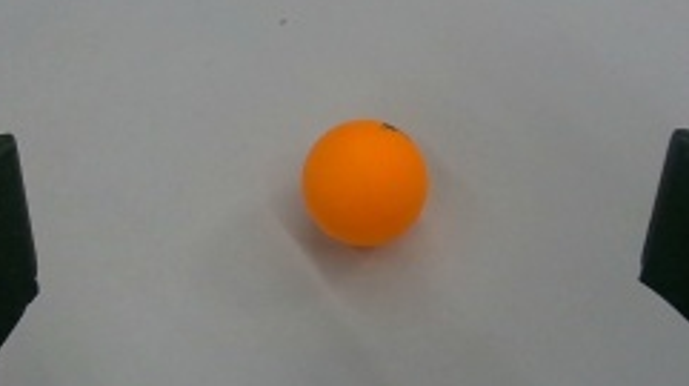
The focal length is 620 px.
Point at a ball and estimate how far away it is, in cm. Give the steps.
Position in the image: (367, 178)
Edge pixels: (301, 184), (430, 184)
Size in the image = 430 - 301 = 129 px
Physical size ≈ 4.0 cm
Depth = focal length * physical size / size in the image = 620 * 4.0 / 129 = 19.2 cm
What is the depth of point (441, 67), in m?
0.25
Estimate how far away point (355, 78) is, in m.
0.25
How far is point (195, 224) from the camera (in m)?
0.22
